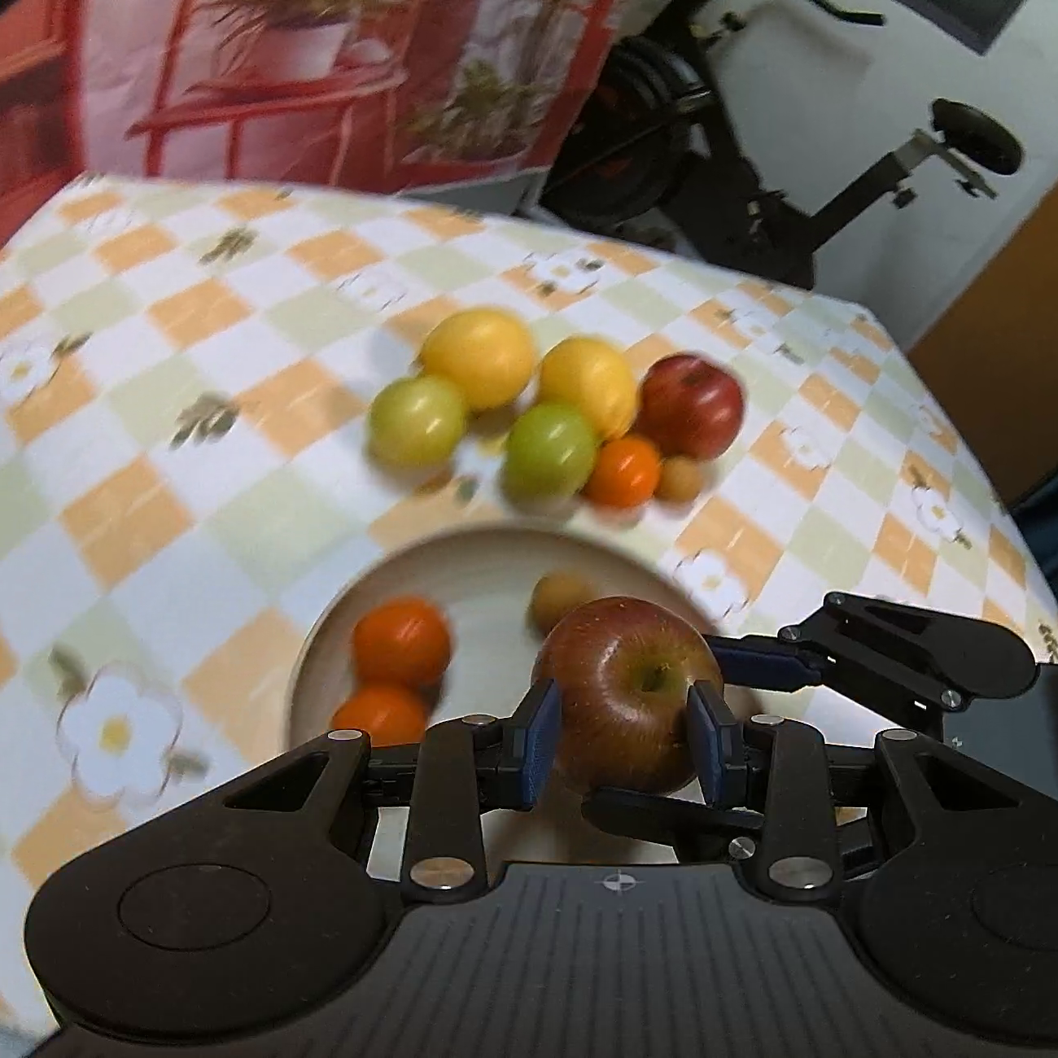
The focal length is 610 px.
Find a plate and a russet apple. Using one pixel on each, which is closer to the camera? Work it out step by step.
Plate: at (487, 561), depth ≈ 25.9 cm
Russet apple: at (630, 691), depth ≈ 16.6 cm
Depths: 16.6 < 25.9
Closer: russet apple
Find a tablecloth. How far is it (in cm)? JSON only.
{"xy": [226, 456], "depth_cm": 24.6}
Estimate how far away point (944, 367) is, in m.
0.842
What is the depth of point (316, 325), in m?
0.311
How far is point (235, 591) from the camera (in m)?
0.218
